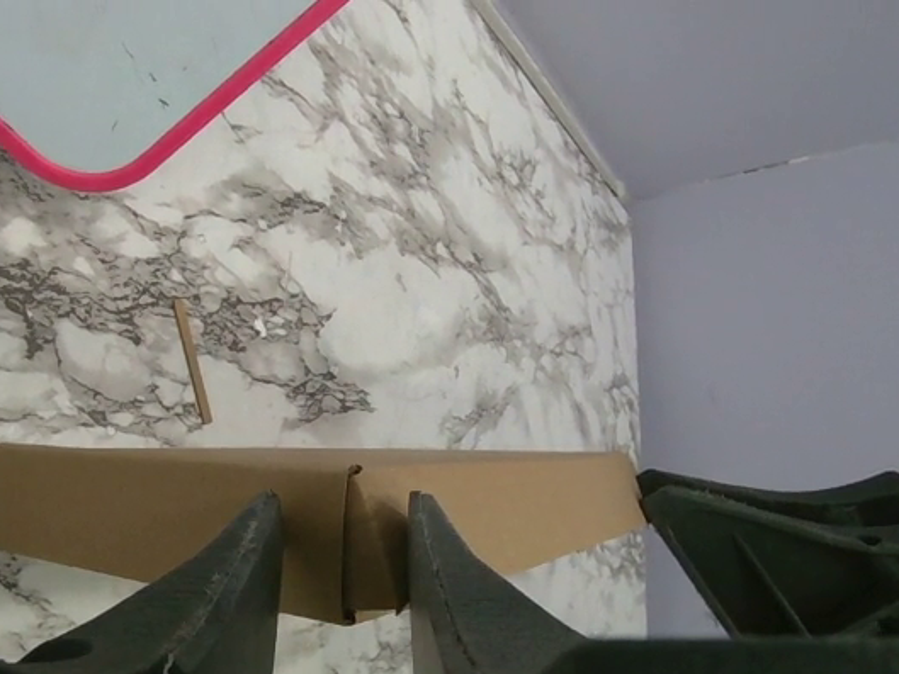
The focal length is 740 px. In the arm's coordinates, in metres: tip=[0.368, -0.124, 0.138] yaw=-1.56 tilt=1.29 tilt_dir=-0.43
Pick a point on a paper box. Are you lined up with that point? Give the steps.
Paper box: pixel (107, 510)
Spot straight below the gripper: (341, 508)
Offset right in the picture ≈ -0.004 m
Offset up in the picture ≈ 0.001 m
Picture right, in the arm's axes = (cos(yaw), sin(yaw)) = (cos(-1.56), sin(-1.56)) = (0.011, -1.000)
Picture up, in the arm's axes = (-sin(yaw), cos(yaw)) = (1.000, 0.011)
Move = offset right · picture right + offset up · picture up = -0.004 · (0.011, -1.000) + 0.001 · (1.000, 0.011) = (0.001, 0.004) m
New position = tip + move = (0.368, -0.124) + (0.001, 0.004) = (0.369, -0.120) m
Length of the move = √(0.001² + 0.004²) = 0.004 m
Lined up (within 0.02 m)? 0.004 < 0.02, so yes
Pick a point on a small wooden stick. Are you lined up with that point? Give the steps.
Small wooden stick: pixel (182, 313)
Spot straight below the gripper: (341, 508)
Offset right in the picture ≈ 0.065 m, ignoring height (the point only appears left of the landing spot because of the viewpoint)
Offset up in the picture ≈ 0.082 m
Picture right, in the arm's axes = (cos(yaw), sin(yaw)) = (cos(-1.56), sin(-1.56)) = (0.011, -1.000)
Picture up, in the arm's axes = (-sin(yaw), cos(yaw)) = (1.000, 0.011)
Move = offset right · picture right + offset up · picture up = 0.065 · (0.011, -1.000) + 0.082 · (1.000, 0.011) = (0.083, -0.064) m
New position = tip + move = (0.368, -0.124) + (0.083, -0.064) = (0.451, -0.188) m
Length of the move = √(0.083² + (-0.064)²) = 0.105 m
Lined up (within 0.02 m)? 0.105 ≥ 0.02, so no
